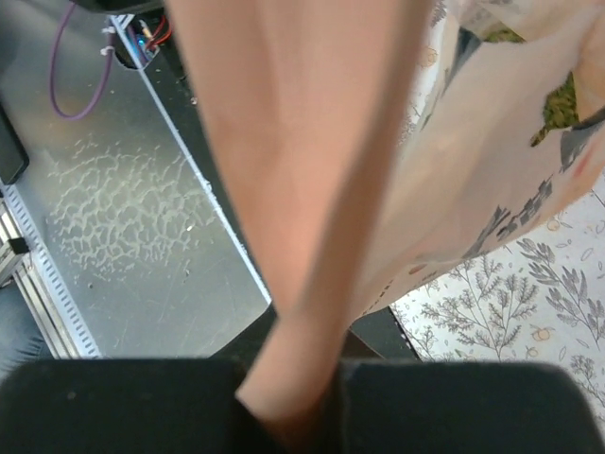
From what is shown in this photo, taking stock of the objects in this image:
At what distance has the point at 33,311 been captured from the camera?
27.92 inches

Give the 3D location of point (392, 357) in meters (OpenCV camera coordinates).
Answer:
(0.095, 0.137, 0.428)

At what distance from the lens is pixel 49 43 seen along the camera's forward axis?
58.2cm

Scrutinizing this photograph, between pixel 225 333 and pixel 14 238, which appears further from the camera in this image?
pixel 14 238

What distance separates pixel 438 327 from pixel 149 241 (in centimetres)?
38.2

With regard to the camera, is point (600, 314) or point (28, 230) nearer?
point (600, 314)

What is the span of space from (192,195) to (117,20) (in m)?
0.244

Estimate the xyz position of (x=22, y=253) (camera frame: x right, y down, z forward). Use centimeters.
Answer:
(-46.8, 4.5, 67.7)

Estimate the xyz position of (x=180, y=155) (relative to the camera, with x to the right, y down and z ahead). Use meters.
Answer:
(-0.151, -0.088, 0.506)

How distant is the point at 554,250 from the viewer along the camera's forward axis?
349 mm

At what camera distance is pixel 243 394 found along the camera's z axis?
0.123 ft

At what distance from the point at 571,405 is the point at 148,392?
33mm

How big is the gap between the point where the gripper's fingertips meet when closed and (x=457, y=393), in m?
0.119

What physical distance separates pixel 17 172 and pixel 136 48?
31.4 cm

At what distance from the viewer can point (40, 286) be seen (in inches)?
27.08

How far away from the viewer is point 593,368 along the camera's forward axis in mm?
349

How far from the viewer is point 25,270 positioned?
0.698 meters

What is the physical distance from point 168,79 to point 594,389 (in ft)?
1.785

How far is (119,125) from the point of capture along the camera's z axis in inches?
21.42

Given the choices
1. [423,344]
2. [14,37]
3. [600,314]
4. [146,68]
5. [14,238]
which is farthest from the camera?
[14,238]

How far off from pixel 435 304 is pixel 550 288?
10.1 cm

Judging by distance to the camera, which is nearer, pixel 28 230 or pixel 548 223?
pixel 548 223

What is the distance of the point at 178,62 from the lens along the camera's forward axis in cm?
48.6

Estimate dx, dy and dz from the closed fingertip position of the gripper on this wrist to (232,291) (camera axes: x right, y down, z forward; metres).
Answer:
(-0.087, 0.060, 0.357)

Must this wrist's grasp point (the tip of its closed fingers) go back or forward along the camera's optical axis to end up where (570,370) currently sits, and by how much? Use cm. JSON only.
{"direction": "forward", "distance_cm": 20.8}

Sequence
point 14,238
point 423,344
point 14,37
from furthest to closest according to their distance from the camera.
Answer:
point 14,238, point 14,37, point 423,344

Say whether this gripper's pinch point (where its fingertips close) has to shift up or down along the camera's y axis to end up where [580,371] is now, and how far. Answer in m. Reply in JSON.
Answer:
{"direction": "down", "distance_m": 0.107}
